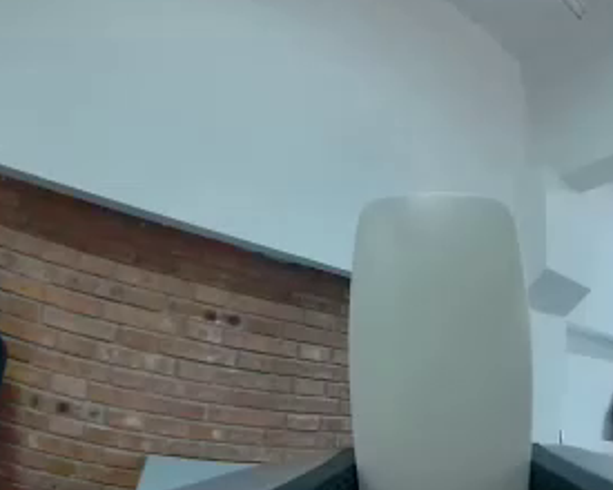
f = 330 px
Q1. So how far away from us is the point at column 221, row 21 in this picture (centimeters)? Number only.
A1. 118.0

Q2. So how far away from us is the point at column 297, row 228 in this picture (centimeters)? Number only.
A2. 108.9

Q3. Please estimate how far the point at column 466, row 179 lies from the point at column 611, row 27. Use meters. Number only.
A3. 1.297

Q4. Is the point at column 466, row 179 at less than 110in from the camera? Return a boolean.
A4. true

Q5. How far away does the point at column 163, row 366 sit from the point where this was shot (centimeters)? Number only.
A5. 101.1

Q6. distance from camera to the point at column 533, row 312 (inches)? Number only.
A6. 49.1

